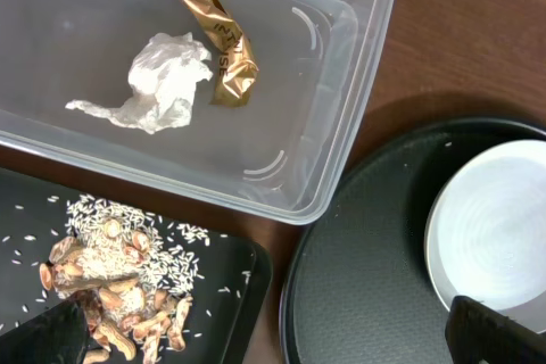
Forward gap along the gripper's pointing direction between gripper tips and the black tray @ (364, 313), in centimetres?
~19.2 centimetres
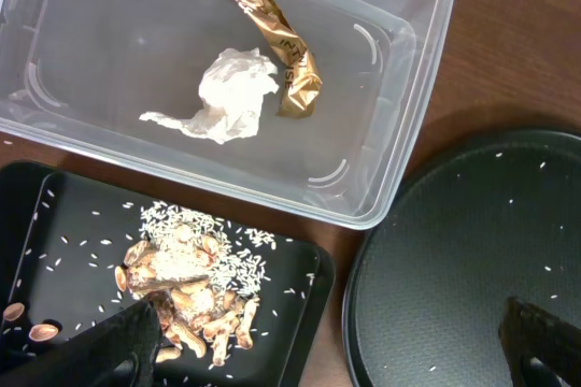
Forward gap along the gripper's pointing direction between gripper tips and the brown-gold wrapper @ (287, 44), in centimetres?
~23.5 centimetres
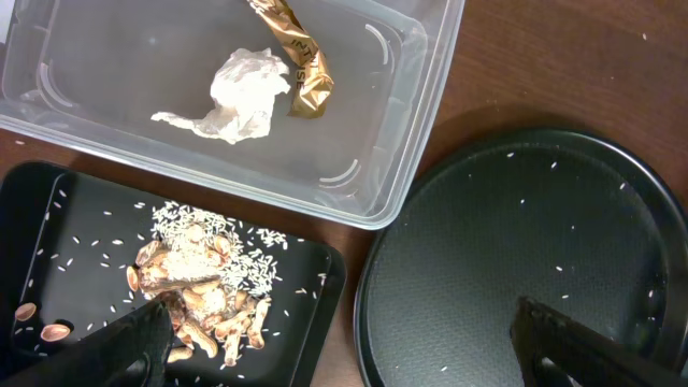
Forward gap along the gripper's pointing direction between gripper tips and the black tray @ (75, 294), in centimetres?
~16.5 centimetres
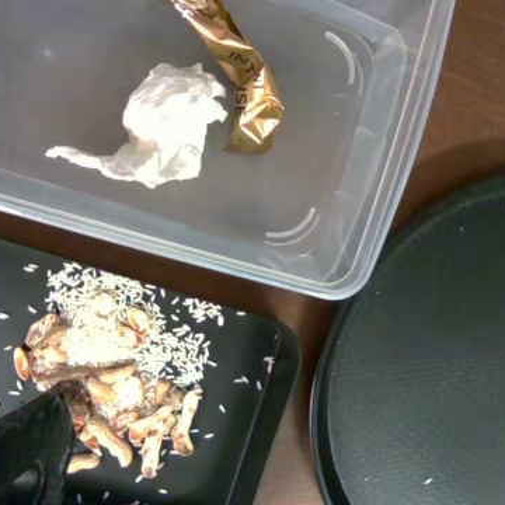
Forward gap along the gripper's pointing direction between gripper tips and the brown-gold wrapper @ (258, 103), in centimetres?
~22.7 centimetres
